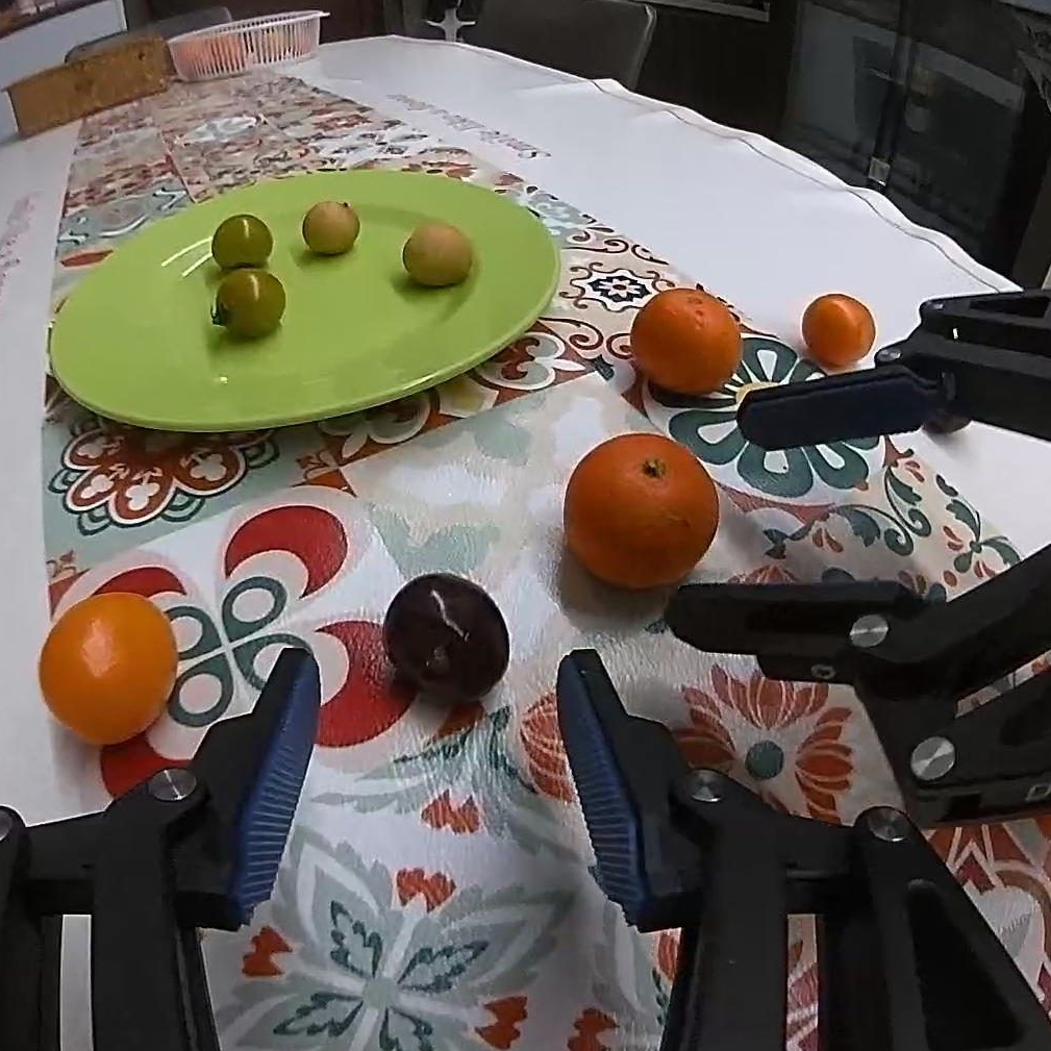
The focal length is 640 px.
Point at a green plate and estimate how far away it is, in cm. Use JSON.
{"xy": [360, 336], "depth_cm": 23.6}
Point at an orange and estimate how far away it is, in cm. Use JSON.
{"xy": [639, 501], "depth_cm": 14.4}
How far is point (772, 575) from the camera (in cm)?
16.3
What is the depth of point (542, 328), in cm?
24.3
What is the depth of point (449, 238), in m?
0.243
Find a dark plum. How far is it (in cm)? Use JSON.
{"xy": [447, 632], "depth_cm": 13.3}
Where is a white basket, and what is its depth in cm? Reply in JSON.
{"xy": [245, 45], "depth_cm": 76.0}
